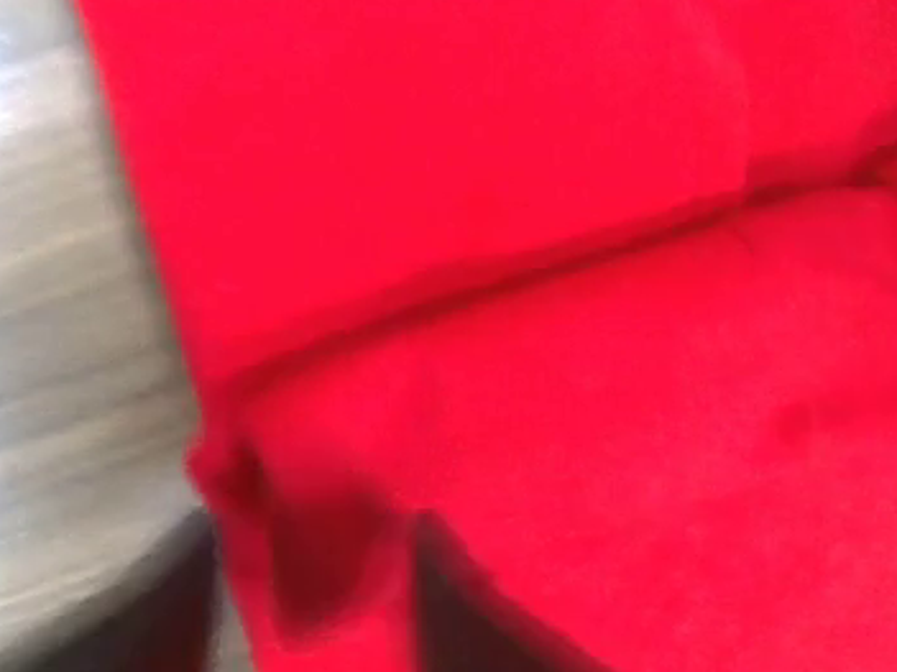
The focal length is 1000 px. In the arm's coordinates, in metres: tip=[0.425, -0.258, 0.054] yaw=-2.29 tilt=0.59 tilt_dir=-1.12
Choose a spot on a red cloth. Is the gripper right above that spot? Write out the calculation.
Red cloth: pixel (456, 57)
Where the gripper would land: (288, 488)
Error right in the picture ≈ 0.031 m
Error up in the picture ≈ 0.067 m
Picture right, in the arm's axes = (cos(yaw), sin(yaw)) = (cos(-2.29), sin(-2.29)) = (-0.659, -0.752)
Picture up, in the arm's axes = (-sin(yaw), cos(yaw)) = (0.752, -0.659)
Move = error right × picture right + error up × picture up = 0.031 × (-0.659, -0.752) + 0.067 × (0.752, -0.659) = (0.030, -0.067) m
Target = tip + move = (0.425, -0.258) + (0.030, -0.067) = (0.455, -0.325) m
Length of the move = √(0.030² + (-0.067)²) = 0.073 m
Lined up (within 0.02 m)? 0.073 ≥ 0.02, so no
